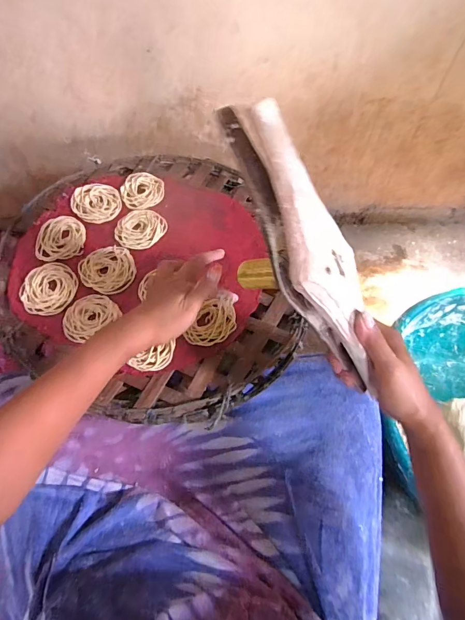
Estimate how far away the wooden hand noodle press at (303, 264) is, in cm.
35.4
